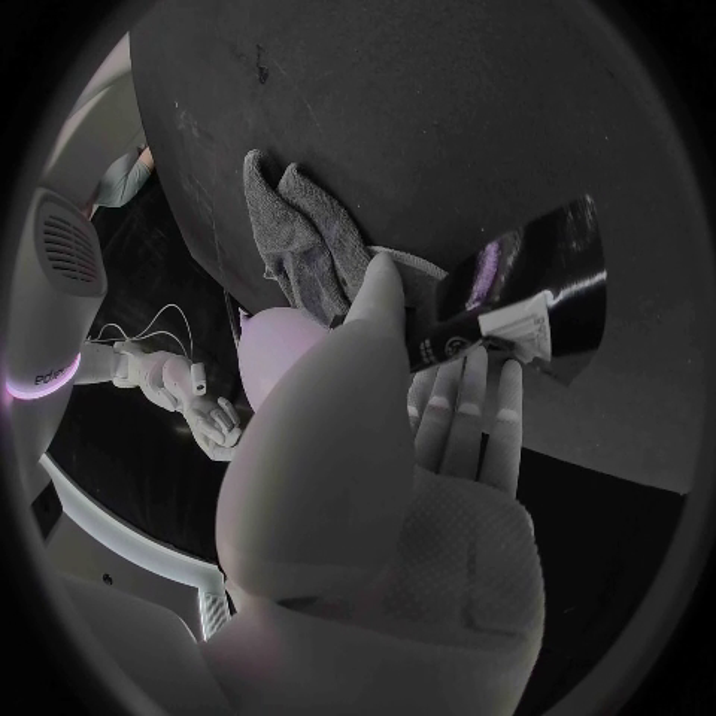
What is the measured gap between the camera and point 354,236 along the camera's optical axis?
0.434ft

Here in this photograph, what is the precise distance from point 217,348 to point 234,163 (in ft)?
3.861

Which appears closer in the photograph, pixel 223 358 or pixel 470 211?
pixel 470 211

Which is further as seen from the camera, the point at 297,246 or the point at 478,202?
the point at 297,246

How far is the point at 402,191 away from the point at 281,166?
0.094 m

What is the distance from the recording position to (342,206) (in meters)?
0.127

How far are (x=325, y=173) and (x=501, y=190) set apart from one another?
0.106m

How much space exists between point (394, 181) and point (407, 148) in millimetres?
19

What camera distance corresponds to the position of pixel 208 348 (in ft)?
3.320

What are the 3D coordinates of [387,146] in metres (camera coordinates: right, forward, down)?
(0.015, 0.084, -0.089)

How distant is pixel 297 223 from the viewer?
5.11 inches

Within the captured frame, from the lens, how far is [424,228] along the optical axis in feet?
0.367

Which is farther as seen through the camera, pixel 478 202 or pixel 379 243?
pixel 379 243

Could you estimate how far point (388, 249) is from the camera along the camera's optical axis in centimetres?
13.5

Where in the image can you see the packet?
(515, 299)

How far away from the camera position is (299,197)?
118 millimetres

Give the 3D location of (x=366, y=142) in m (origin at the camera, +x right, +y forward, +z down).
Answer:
(0.004, 0.087, -0.094)

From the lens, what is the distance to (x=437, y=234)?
110 millimetres
